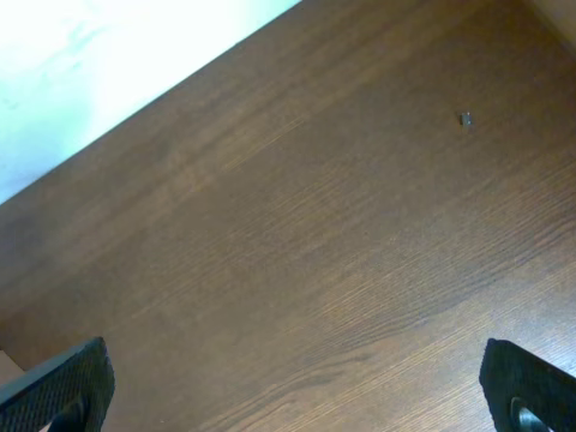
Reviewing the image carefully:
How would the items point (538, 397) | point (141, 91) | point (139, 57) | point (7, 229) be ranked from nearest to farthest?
point (538, 397) → point (139, 57) → point (141, 91) → point (7, 229)

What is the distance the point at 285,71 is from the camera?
49.8 centimetres

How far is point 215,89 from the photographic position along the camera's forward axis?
0.515 m

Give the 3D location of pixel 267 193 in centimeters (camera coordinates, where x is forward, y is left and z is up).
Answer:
(47.7, 2.5, 2.7)

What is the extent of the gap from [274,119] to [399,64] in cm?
16.6

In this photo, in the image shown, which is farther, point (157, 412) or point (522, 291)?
point (157, 412)

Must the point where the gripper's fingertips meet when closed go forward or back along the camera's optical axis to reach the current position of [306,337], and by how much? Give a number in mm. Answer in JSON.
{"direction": "forward", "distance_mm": 344}

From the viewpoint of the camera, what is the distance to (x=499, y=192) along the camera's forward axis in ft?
1.374

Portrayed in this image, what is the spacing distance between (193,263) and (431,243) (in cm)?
28.1

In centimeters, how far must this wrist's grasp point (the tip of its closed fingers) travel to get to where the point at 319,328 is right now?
35.6

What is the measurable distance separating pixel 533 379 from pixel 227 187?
43.9cm

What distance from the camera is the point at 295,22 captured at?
506 mm

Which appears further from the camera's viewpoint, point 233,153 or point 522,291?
point 233,153

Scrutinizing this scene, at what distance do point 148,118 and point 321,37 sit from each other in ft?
0.828

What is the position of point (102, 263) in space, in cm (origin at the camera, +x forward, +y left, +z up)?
(50.9, 23.9, -6.1)

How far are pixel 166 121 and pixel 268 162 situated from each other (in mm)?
156

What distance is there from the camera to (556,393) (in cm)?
6.8

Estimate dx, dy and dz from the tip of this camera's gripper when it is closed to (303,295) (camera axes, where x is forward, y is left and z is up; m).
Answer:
(0.353, -0.015, -0.057)

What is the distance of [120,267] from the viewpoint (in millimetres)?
503

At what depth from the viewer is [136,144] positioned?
0.528 meters

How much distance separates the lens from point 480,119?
1.428 ft

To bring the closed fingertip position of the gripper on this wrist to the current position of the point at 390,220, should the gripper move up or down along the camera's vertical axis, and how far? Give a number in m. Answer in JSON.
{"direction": "up", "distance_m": 0.030}

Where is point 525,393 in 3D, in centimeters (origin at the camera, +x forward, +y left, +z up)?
(7.7, -4.8, -3.6)

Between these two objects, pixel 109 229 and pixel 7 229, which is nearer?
pixel 109 229

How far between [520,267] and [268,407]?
314 millimetres

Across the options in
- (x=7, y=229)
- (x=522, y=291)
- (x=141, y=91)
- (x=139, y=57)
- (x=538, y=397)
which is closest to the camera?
(x=538, y=397)

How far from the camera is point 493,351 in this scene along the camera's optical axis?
0.294ft
